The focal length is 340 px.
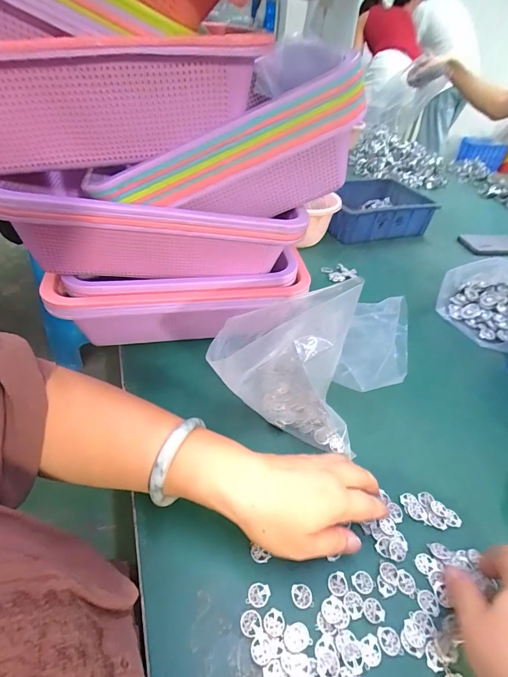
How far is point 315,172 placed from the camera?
0.334 m

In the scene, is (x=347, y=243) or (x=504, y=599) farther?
(x=347, y=243)

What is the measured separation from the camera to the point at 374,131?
1.390m

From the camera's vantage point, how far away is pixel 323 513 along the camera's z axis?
0.772ft

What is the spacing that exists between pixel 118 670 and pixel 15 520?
101mm

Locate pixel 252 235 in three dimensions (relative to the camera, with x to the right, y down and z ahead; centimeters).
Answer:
(-0.2, -10.3, 33.8)

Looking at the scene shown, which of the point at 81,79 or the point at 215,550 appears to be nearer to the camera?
the point at 81,79

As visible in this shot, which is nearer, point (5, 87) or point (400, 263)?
point (5, 87)

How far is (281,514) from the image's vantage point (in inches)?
9.05

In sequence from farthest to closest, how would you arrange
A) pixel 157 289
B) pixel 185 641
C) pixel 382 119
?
pixel 382 119 → pixel 157 289 → pixel 185 641

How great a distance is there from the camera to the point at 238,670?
0.732 feet

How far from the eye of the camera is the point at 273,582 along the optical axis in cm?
26.0

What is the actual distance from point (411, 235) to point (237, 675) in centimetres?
80.1

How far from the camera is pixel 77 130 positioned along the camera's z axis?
10.30 inches

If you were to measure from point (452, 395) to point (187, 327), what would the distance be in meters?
0.338

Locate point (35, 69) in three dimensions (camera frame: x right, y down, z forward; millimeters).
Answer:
(-141, -175, 219)

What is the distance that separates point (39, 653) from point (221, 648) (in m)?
0.134

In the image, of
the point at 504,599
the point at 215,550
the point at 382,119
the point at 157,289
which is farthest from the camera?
the point at 382,119

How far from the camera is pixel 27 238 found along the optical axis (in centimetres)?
31.7

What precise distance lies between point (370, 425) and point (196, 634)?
0.246 m

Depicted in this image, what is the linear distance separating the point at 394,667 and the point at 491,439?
9.88 inches

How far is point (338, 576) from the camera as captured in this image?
0.266 metres

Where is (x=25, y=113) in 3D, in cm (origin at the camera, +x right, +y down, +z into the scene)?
(-16.3, -16.1, 24.2)
